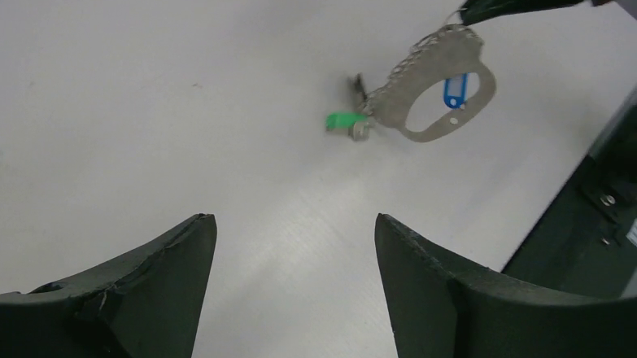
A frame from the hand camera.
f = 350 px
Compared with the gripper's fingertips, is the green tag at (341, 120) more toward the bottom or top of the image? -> top
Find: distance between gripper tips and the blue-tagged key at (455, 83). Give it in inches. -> 10.1
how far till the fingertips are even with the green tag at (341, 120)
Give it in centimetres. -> 24.1
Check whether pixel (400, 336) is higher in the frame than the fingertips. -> no
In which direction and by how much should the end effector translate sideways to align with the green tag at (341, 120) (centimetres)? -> right 5.3
